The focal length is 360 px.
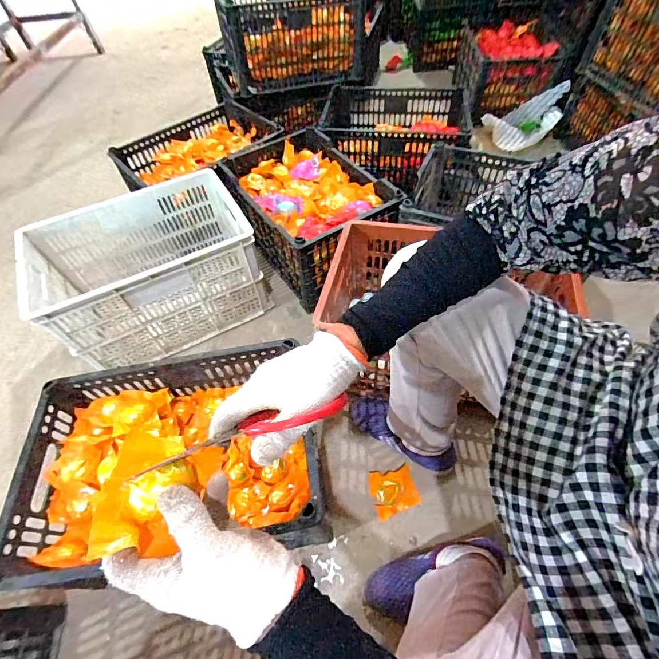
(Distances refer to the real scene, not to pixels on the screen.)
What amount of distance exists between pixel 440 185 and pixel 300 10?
673 mm

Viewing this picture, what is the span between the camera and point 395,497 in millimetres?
665

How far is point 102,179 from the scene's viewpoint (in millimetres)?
1420

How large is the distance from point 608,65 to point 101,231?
1527mm

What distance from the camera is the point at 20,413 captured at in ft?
2.822

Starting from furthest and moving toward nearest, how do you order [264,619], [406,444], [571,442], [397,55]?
[397,55]
[406,444]
[571,442]
[264,619]

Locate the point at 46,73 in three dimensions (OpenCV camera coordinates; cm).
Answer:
(-138.3, -124.8, 182.0)

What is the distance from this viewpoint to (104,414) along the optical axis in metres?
0.634

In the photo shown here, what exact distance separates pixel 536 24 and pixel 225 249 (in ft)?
4.923

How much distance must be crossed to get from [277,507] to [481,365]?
43.4cm

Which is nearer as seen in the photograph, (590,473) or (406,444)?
(590,473)

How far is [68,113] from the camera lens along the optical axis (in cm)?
173.5

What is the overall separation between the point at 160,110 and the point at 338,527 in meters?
1.921

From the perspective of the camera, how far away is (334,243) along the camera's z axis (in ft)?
2.815

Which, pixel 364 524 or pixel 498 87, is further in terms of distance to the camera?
pixel 498 87

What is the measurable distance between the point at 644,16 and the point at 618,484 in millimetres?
1292

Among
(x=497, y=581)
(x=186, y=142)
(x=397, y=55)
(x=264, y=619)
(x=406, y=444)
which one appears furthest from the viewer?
(x=397, y=55)

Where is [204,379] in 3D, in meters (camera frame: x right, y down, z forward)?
(-0.239, 0.098, 0.683)

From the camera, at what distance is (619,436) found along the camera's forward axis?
0.341 metres

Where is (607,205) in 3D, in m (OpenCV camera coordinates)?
(0.190, -0.084, 0.243)

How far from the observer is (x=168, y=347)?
2.990ft

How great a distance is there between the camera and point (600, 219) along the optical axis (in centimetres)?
25.1

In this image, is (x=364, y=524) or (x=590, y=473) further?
(x=364, y=524)
